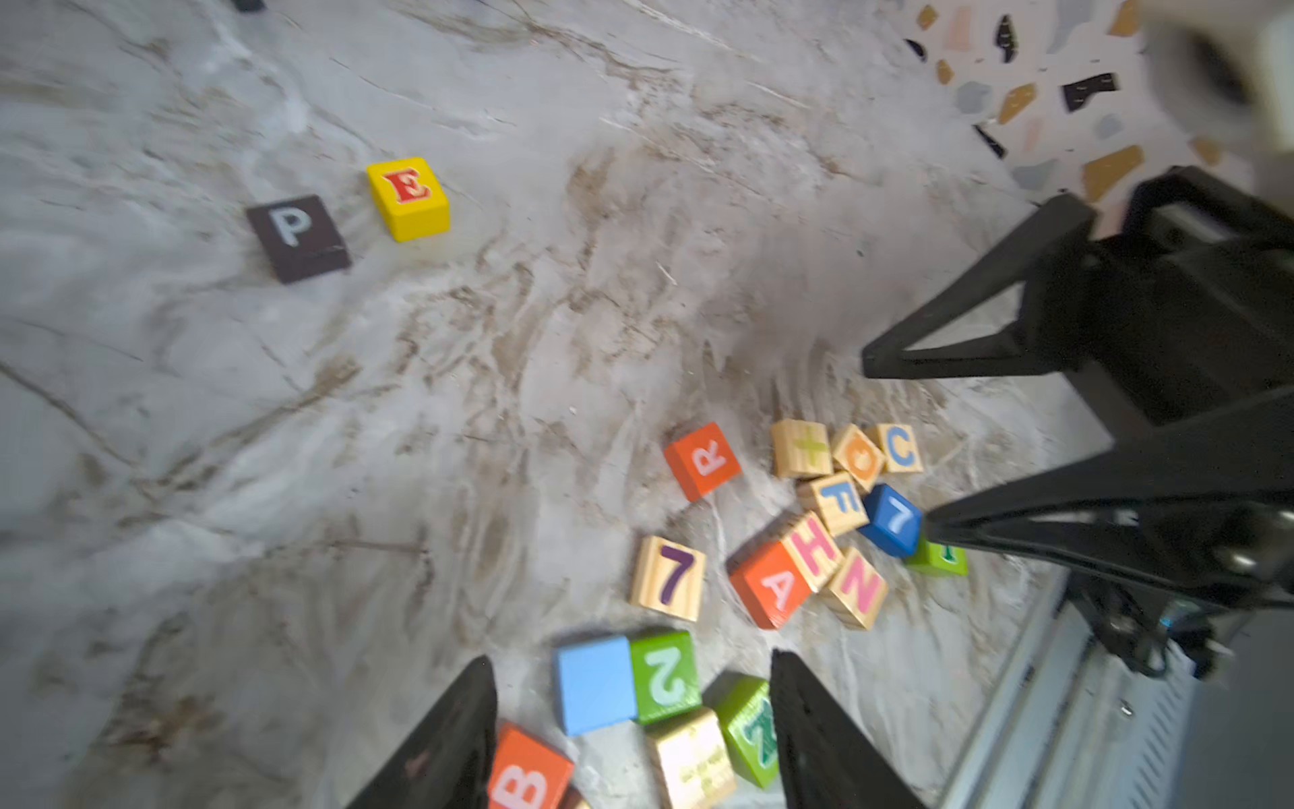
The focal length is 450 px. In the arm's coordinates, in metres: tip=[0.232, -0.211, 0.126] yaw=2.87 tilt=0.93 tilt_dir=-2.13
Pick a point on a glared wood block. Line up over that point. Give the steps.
Glared wood block: pixel (671, 565)
Where the gripper would land: (544, 656)
Offset right in the picture ≈ 0.054 m
Offset up in the picture ≈ 0.035 m
Picture right, in the arm's axes = (cos(yaw), sin(yaw)) = (cos(2.87), sin(2.87)) = (-0.963, 0.268)
Picture up, in the arm's axes = (-sin(yaw), cos(yaw)) = (-0.268, -0.963)
Move = offset right × picture right + offset up × picture up = 0.054 × (-0.963, 0.268) + 0.035 × (-0.268, -0.963) = (-0.061, -0.019) m
Target = tip + move = (0.232, -0.211) + (-0.061, -0.019) = (0.171, -0.230) m
Distance to move = √((-0.061)² + (-0.019)²) = 0.064 m
Already lined up (within 0.02 m)? 0.064 ≥ 0.02, so no
